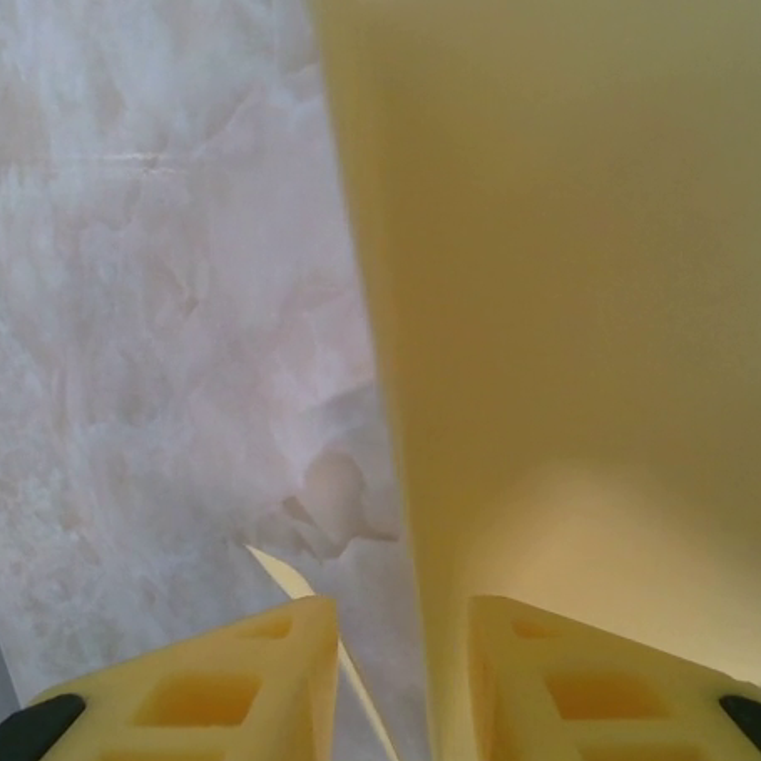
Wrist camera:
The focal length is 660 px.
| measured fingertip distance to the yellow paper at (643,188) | 0.075 metres |
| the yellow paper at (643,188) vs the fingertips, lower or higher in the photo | higher |
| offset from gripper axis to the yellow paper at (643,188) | 0.037 metres right, 0.055 metres up |
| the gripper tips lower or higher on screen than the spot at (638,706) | higher |
